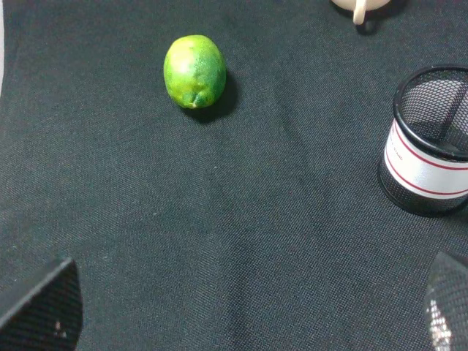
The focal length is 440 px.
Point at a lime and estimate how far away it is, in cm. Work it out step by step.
Location: (195, 71)
Edges: (194, 35), (194, 108)
Span in the image = 108 - 35 = 73 px
Actual span ≈ 7.5 cm
Distance = focal length * actual span / span in the image = 440 * 7.5 / 73 = 45.2 cm
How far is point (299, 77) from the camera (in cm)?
48.4
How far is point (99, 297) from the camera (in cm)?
36.9
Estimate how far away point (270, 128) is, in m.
0.449
